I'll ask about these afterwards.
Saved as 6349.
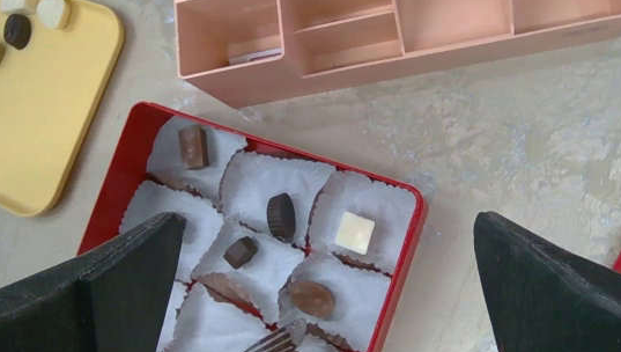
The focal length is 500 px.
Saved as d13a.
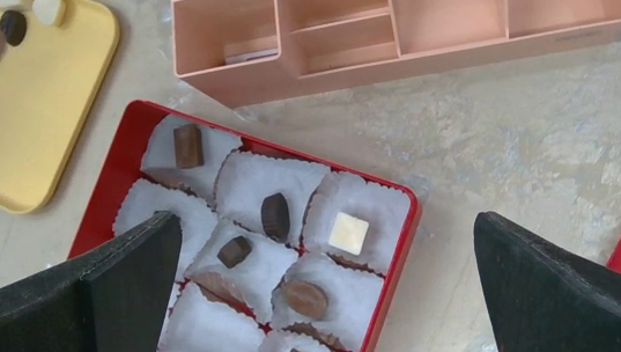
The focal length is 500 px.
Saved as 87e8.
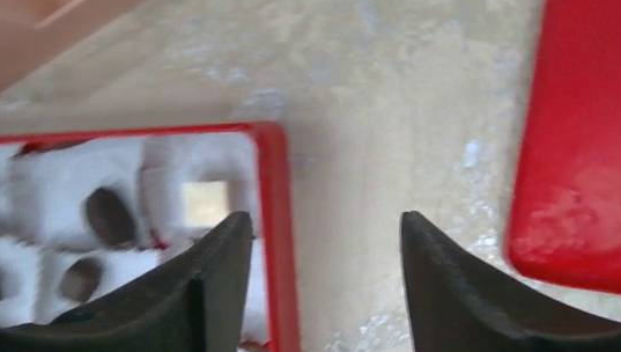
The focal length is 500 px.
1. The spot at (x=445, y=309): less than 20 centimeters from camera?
Yes.
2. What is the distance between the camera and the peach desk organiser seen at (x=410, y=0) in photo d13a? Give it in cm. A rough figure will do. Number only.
40
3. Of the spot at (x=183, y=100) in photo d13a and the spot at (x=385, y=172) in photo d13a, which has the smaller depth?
spot at (x=385, y=172) in photo d13a
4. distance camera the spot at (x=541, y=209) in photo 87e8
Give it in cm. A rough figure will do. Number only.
28
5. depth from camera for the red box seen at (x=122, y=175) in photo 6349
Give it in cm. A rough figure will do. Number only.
43
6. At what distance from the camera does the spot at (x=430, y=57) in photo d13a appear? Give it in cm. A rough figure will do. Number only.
38
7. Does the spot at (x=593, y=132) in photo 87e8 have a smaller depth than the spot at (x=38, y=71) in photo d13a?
Yes.
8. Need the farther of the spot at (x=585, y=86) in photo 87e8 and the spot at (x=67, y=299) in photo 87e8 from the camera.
spot at (x=67, y=299) in photo 87e8
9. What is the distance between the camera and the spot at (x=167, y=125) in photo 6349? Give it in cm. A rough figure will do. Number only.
45
